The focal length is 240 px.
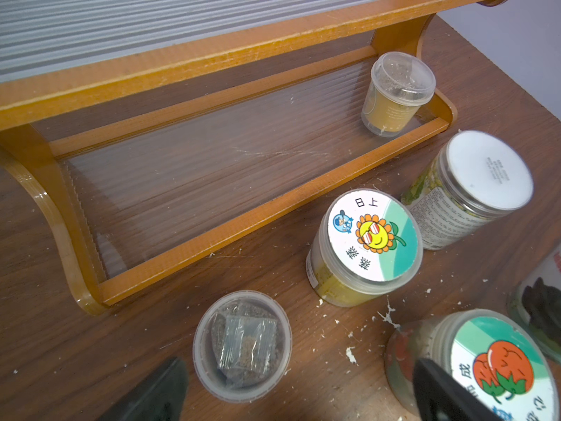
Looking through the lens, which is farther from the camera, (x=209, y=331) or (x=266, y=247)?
(x=266, y=247)

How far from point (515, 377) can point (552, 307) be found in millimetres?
86

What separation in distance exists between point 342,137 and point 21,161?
1.099 ft

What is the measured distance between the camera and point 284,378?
0.685ft

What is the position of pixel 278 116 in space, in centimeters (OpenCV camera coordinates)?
(-0.1, -12.6, 35.2)

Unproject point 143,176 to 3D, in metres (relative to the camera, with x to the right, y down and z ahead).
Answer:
(-0.158, -0.035, 0.289)

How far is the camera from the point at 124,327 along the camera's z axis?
220 mm

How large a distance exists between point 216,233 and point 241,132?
0.484 feet

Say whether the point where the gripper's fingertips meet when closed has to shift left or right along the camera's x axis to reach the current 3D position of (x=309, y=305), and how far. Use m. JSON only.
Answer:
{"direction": "right", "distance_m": 0.024}

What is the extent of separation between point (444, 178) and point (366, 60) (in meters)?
0.316

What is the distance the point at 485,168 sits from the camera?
8.36 inches

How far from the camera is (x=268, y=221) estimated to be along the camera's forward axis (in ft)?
0.874

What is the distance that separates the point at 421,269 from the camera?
0.267 meters

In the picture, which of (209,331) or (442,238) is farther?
(442,238)

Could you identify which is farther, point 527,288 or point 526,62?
point 526,62

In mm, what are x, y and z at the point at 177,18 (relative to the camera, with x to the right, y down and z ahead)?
(-70, -124, 178)

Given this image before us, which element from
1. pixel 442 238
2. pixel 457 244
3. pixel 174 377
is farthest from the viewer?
pixel 457 244

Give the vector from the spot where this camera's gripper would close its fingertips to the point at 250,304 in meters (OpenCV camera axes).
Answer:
(-0.029, 0.010, 0.084)

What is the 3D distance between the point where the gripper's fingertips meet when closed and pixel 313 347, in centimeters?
15.0

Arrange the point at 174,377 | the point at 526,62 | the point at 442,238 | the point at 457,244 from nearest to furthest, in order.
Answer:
the point at 174,377 → the point at 442,238 → the point at 457,244 → the point at 526,62

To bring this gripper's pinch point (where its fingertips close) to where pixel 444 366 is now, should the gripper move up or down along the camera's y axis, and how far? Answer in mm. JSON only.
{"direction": "down", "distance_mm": 41}

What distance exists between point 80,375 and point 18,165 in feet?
0.551

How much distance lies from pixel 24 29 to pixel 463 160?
1.097ft

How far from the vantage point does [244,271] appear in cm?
25.1

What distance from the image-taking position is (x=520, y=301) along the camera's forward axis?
0.701 ft

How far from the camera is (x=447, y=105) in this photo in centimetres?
35.3

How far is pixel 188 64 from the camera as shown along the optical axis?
15.9 cm
